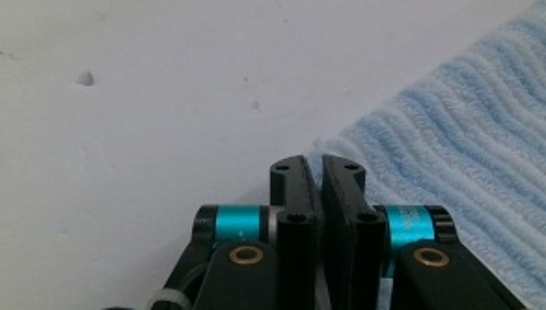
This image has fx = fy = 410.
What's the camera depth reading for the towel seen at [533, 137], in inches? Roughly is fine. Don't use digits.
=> five inches
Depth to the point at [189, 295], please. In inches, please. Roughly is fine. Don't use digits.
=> three inches
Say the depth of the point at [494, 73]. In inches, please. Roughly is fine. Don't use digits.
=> six inches
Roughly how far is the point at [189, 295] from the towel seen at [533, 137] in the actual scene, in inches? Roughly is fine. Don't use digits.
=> five inches
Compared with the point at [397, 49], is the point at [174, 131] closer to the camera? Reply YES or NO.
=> YES
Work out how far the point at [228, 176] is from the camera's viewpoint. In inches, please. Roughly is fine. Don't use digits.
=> five inches
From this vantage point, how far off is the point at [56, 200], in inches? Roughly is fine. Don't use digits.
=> four inches
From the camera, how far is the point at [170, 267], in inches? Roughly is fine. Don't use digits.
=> four inches
